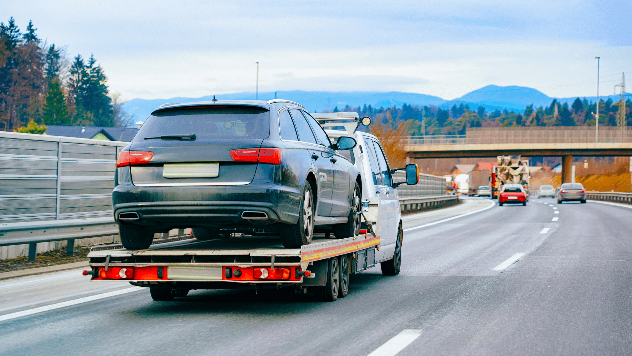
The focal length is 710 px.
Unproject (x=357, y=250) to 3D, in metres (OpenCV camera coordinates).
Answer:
(0.46, 0.81, 7.95)

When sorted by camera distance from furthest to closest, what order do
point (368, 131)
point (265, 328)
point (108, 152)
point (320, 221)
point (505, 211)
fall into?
1. point (368, 131)
2. point (505, 211)
3. point (108, 152)
4. point (320, 221)
5. point (265, 328)

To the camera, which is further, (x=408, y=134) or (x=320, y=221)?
(x=408, y=134)

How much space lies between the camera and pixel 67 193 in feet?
38.1

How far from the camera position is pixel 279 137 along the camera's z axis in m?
6.50

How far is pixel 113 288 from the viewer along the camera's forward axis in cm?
846

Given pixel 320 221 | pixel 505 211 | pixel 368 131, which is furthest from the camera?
pixel 368 131

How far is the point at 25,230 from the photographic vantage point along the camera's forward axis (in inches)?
378

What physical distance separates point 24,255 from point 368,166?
5.54m

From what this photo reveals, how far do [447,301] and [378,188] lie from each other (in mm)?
2604

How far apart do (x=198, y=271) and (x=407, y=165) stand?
17.0 feet

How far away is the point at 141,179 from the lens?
244 inches

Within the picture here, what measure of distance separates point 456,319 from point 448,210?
30568 mm

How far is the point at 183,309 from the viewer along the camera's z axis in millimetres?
6898

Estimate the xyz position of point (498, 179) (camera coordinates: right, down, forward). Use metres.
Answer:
(14.93, 0.09, 58.06)

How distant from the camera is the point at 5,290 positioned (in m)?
8.05

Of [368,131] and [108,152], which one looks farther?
[368,131]

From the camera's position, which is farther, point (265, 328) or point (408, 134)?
point (408, 134)

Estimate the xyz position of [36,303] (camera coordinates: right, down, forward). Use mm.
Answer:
(-2844, 1271, 7219)

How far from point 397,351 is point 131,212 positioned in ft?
8.61

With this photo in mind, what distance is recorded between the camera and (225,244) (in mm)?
7668

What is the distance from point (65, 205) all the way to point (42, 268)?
1.82 m

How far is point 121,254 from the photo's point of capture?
6285 millimetres
